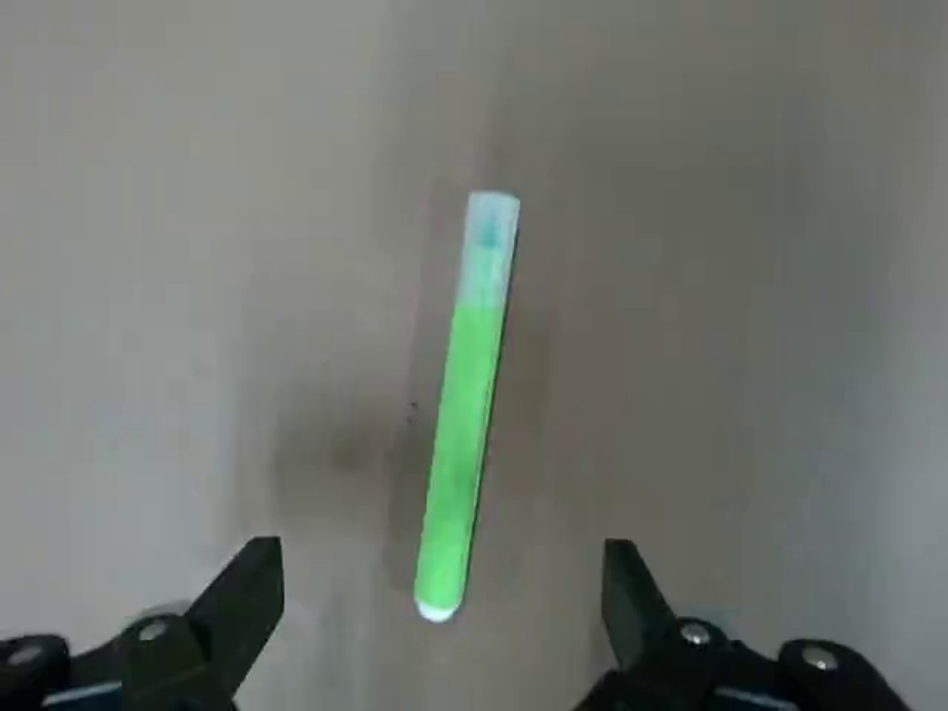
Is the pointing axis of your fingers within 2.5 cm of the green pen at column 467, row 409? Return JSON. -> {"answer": false}
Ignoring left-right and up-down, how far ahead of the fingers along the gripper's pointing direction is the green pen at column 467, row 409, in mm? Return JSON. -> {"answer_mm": 17}
